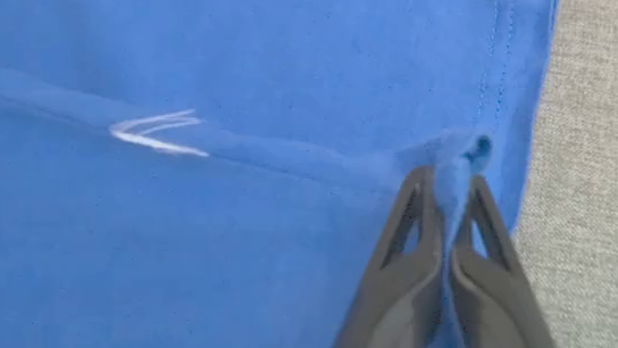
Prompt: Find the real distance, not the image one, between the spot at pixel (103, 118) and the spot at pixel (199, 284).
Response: 5.7 centimeters

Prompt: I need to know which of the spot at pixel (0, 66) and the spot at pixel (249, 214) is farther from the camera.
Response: The spot at pixel (0, 66)

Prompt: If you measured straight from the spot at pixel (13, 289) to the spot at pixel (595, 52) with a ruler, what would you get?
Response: 16.9 centimeters

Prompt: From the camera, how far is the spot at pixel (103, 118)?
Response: 16.8 centimeters

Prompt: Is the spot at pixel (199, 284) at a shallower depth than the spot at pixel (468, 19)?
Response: Yes

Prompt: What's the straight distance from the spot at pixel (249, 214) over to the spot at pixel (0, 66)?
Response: 10.0 centimeters

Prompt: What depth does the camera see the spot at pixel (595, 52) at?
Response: 15.4 centimeters

